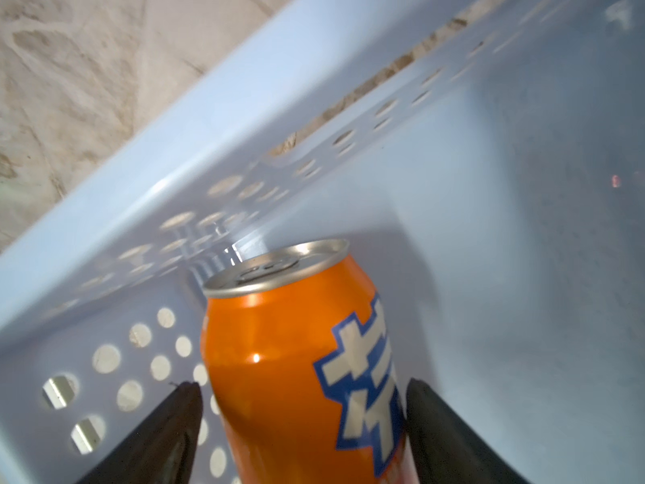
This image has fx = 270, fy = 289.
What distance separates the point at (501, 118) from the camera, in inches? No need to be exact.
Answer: 4
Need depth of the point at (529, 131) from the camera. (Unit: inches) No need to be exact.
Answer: 4
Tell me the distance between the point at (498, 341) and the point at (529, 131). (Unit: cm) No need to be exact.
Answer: 8
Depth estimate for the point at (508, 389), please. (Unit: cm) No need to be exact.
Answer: 13
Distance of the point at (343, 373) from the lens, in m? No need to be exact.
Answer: 0.07
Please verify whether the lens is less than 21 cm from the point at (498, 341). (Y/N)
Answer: Y
